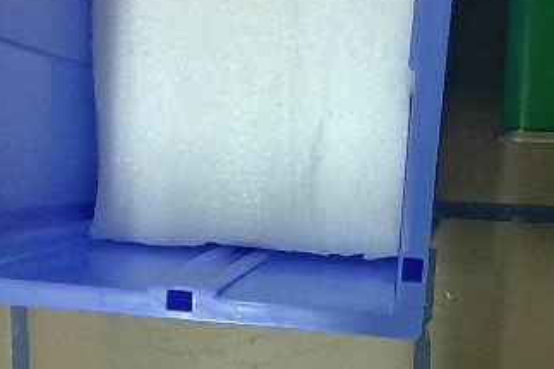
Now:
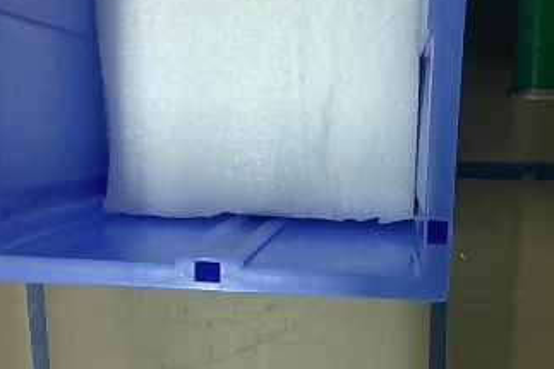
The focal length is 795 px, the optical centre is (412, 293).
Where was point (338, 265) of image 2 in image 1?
[314, 299]
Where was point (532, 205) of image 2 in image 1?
[520, 247]
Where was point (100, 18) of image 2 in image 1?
[95, 46]
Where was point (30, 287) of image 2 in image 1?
[13, 310]
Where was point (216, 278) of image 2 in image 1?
[188, 308]
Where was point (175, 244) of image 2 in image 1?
[153, 272]
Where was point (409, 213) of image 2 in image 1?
[394, 250]
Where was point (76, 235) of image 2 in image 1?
[56, 259]
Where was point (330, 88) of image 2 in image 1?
[319, 123]
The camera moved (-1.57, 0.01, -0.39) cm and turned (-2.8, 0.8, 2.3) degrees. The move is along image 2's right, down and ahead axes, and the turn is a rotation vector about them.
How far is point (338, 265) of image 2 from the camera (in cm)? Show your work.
In image 1: (314, 299)
Lens distortion: small
With the camera's turn undone = (314, 299) rotated by (2.8, -0.8, -2.3) degrees = (302, 264)
Disparity in x = 302 - 338 = -36 px
Pixels from centre = 302 - 412 = -110 px
Depth = (focal length × move right - pixels from centre × move ahead) / disparity = (795 × (-1.57) - (-110) × (-0.39)) / (-36) = (-1248.15 - 42.9) / (-36) = -1291.05 / (-36) = 35.9 cm
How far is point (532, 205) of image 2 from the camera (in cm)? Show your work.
In image 1: (520, 247)
Lens distortion: small
With the camera's turn undone = (520, 247) rotated by (2.8, -0.8, -2.3) degrees = (506, 204)
Disparity in x = 506 - 532 = -26 px
Pixels from centre = 506 - 412 = 94 px
Depth = (focal length × move right - pixels from centre × move ahead) / disparity = (795 × (-1.57) - 94 × (-0.39)) / (-26) = (-1248.15 - (-36.66)) / (-26) = -1211.49 / (-26) = 46.6 cm
